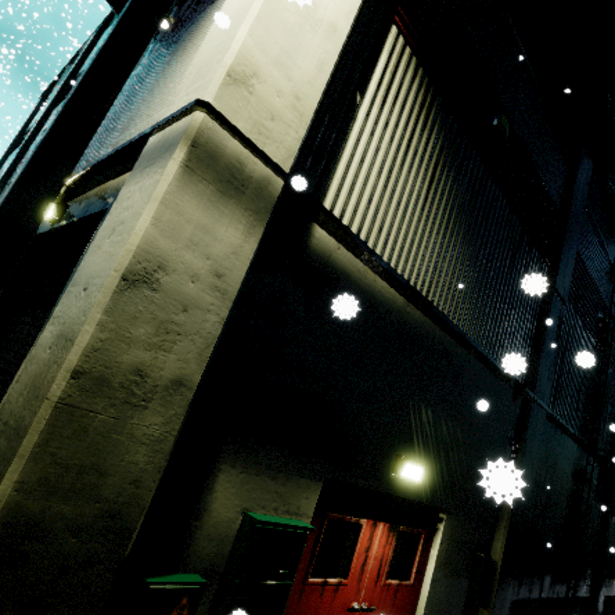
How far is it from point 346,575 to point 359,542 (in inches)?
16.0

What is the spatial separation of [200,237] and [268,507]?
2733 millimetres

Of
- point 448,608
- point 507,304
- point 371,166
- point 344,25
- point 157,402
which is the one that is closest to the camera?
point 157,402

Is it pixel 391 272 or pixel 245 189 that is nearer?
pixel 245 189

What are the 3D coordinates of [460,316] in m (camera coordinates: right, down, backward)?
(2.50, 0.15, -6.95)

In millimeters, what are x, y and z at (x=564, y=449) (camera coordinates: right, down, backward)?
(6523, 3605, -10508)

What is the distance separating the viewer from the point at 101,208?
215 inches

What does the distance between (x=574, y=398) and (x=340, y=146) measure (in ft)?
32.2

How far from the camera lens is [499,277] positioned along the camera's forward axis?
785 cm

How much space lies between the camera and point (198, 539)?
400 centimetres

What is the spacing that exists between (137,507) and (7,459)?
3.02 feet

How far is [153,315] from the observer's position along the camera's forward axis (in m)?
3.50

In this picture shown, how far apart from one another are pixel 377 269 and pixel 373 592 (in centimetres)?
429

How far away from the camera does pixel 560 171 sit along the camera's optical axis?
9858 millimetres

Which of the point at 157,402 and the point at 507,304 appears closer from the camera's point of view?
the point at 157,402

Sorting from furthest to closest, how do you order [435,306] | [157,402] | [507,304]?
1. [507,304]
2. [435,306]
3. [157,402]

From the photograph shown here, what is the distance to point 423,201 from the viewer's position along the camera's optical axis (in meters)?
6.19

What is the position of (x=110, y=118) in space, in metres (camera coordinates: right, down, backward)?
(-3.30, -3.21, -8.03)

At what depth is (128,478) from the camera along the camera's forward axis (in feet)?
11.1

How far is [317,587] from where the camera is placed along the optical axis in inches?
201

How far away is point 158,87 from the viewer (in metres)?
6.41

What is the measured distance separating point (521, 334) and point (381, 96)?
18.3 ft

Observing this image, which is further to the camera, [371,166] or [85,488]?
[371,166]
